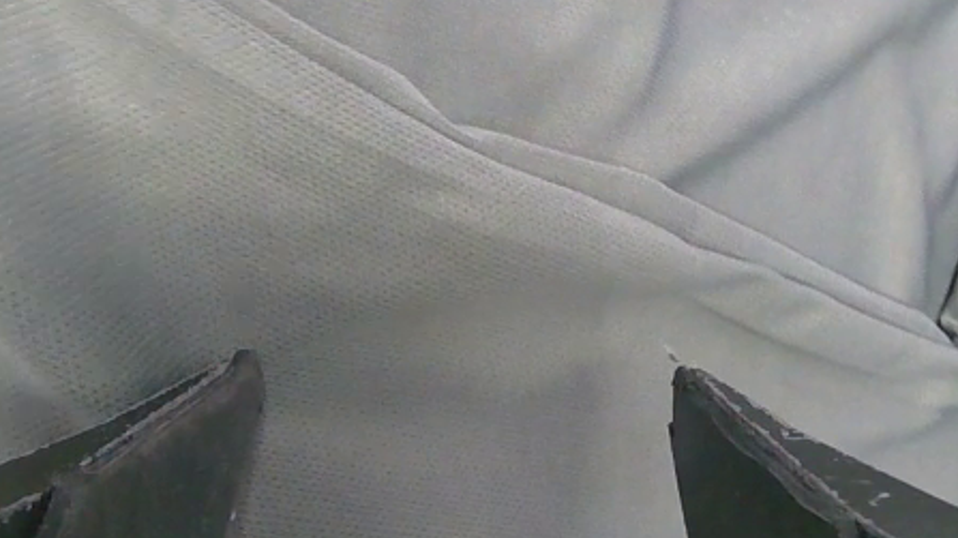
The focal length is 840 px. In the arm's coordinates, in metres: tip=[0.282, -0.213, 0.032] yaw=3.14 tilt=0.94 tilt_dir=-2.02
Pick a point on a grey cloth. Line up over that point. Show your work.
Grey cloth: at (483, 93)
Where the gripper would land: (411, 365)
Gap right in the picture ~ 0.015 m
Gap up in the picture ~ 0.054 m
Picture right, in the arm's axes = (cos(yaw), sin(yaw)) = (cos(3.14), sin(3.14)) = (-1.000, 0.002)
Picture up, in the arm's axes = (-sin(yaw), cos(yaw)) = (-0.002, -1.000)
Move = gap right * picture right + gap up * picture up = 0.015 * (-1.000, 0.002) + 0.054 * (-0.002, -1.000) = (-0.015, -0.054) m
New position = tip + move = (0.282, -0.213) + (-0.015, -0.054) = (0.267, -0.267) m
Length of the move = sqrt((-0.015)**2 + (-0.054)**2) = 0.056 m
Already lined up (within 0.02 m)? 0.056 >= 0.02, so no
